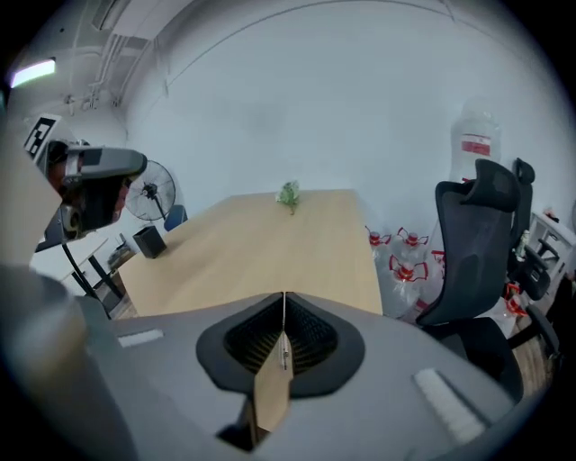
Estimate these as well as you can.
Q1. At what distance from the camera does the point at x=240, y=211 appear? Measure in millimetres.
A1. Approx. 791 millimetres

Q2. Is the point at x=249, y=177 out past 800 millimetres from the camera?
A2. Yes

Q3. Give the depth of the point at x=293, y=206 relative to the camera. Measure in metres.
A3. Approx. 0.712 metres

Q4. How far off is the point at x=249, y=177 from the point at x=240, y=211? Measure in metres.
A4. Approx. 0.403 metres

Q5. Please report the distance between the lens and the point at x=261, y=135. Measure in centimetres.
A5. Approx. 86.2 centimetres

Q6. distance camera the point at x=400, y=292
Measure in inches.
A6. Approx. 19.1 inches

